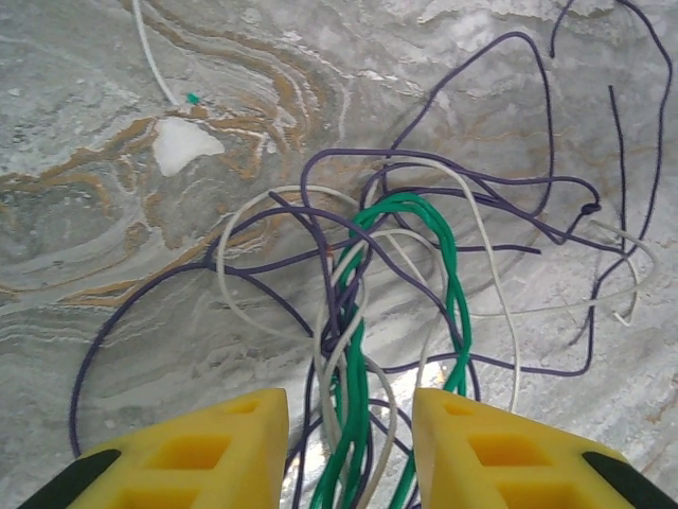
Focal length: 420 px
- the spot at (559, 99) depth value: 0.195 metres
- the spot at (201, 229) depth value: 0.136 metres
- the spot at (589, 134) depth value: 0.200 metres
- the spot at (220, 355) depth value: 0.136 metres
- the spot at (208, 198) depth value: 0.138 metres
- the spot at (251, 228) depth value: 0.142 metres
